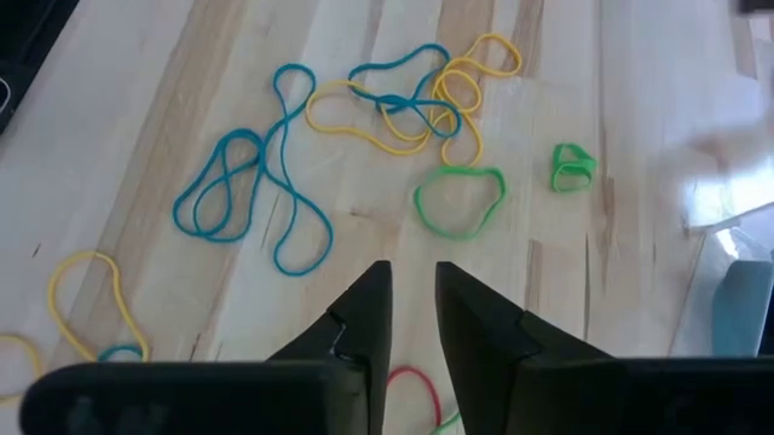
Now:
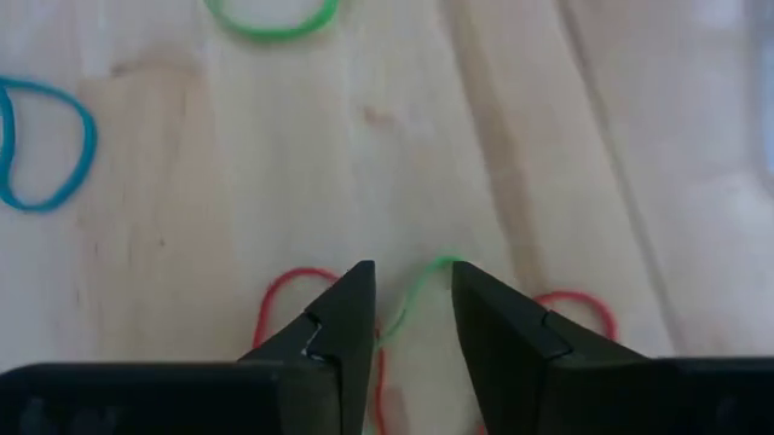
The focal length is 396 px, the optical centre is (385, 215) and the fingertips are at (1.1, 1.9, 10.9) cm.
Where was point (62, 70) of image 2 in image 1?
[325, 200]
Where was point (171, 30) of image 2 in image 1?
[389, 202]
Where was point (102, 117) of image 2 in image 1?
[337, 236]
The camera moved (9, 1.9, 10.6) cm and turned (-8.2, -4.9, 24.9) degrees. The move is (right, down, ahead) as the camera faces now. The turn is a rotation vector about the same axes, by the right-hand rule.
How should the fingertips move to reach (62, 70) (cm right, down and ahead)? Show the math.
Match in image 1: (325, 200)
Lens distortion: small
Corrected for the turn = (325, 200) rotated by (8.2, 4.9, -24.9) degrees = (345, 164)
Disparity in x = 345 - 62 = 283 px
Pixels from centre = 345 - 385 = -40 px
Depth = (focal length × move right - pixels from centre × move ahead) / disparity = (396 × 9 - (-40) × 10.6) / 283 = (3564 - (-424)) / 283 = 3988 / 283 = 14.1 cm
Right of the camera ≈ -11.7 cm
Down from the camera ≈ -5.2 cm
From the fingertips = (right, down, depth) - fingertips = (-11.7, -5.2, 14.1) - (1.1, 1.9, 10.9) = (-12.8, -7.1, 3.2) cm
Between the fingers? no
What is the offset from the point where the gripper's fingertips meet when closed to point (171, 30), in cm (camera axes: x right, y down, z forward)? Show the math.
Match in image 1: (389, 202)
Lens distortion: small
Corrected for the turn = (389, 202) rotated by (8.2, 4.9, -24.9) degrees = (404, 138)
Disparity in x = 404 - 171 = 233 px
Pixels from centre = 404 - 385 = 19 px
Depth = (focal length × move right - pixels from centre × move ahead) / disparity = (396 × 9 - 19 × 10.6) / 233 = (3564 - 201.4) / 233 = 3362.6 / 233 = 14.4 cm
Right of the camera = (x - centre x) × depth / focal length = (171 - 385) × 14.4 / 396 = -7.8 cm
Down from the camera = (y - centre y) × depth / focal length = (30 - 215) × 14.4 / 396 = -6.7 cm
From the fingertips = (right, down, depth) - fingertips = (-7.8, -6.7, 14.4) - (1.1, 1.9, 10.9) = (-8.9, -8.6, 3.5) cm
Between the fingers? no
